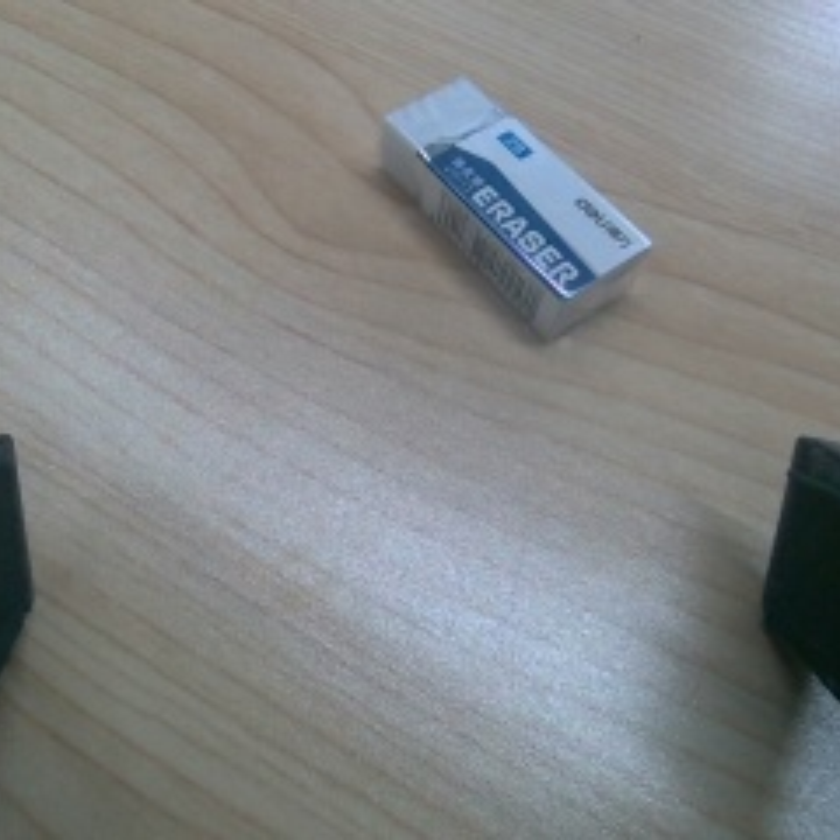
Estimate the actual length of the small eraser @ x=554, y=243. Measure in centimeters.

About 4.5 centimeters, I think.

